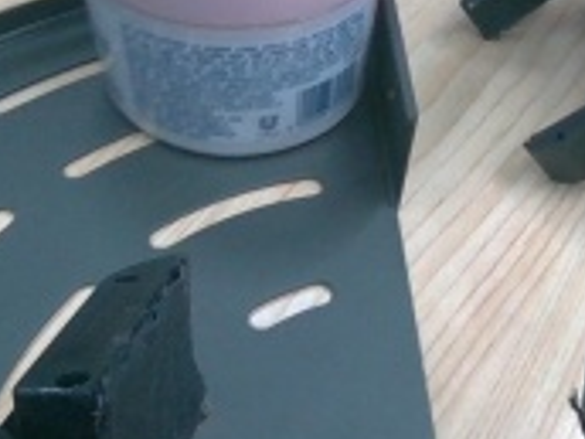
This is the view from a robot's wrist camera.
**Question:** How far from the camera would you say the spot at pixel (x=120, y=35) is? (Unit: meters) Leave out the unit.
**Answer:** 0.219

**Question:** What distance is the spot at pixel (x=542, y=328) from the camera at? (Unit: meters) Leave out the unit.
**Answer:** 0.209

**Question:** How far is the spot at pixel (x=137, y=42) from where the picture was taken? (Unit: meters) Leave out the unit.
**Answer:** 0.216

